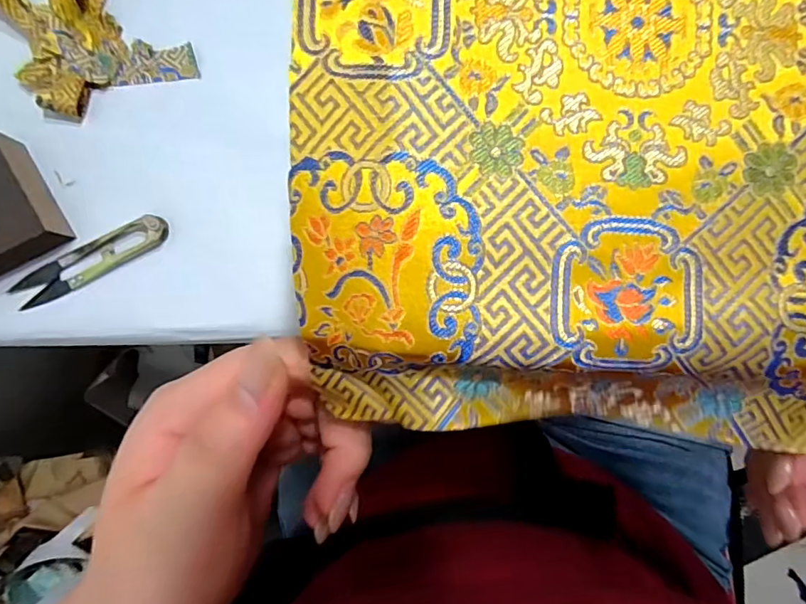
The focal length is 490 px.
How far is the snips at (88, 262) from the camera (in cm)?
30.3
